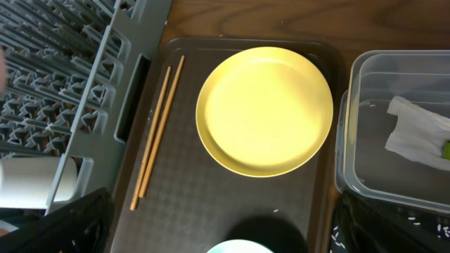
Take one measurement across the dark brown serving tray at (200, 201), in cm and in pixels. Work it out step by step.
Physical size ≈ 30.8 cm
Opposite edges: (128, 143), (333, 151)
Size in pixels = √((333 − 128)² + (151 − 143)²) = 205 px
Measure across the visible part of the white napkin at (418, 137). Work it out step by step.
Physical size ≈ 5.6 cm
Opposite edges: (409, 159), (431, 111)
Size in pixels = √((431 − 409)² + (159 − 111)²) = 53 px
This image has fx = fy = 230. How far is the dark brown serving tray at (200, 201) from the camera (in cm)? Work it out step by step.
Distance from the camera = focal length × physical size ÷ size in pixels = 230 × 30.8 ÷ 205 = 34.6 cm
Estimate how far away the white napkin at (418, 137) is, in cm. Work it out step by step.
Distance from the camera = focal length × physical size ÷ size in pixels = 230 × 5.6 ÷ 53 = 24.3 cm
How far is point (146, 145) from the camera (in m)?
0.37
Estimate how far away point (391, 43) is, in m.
0.30
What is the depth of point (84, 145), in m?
0.31
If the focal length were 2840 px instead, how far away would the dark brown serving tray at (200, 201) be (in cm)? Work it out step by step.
Distance from the camera = focal length × physical size ÷ size in pixels = 2840 × 30.8 ÷ 205 = 426.7 cm
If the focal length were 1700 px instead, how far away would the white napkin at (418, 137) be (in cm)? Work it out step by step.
Distance from the camera = focal length × physical size ÷ size in pixels = 1700 × 5.6 ÷ 53 = 179.6 cm
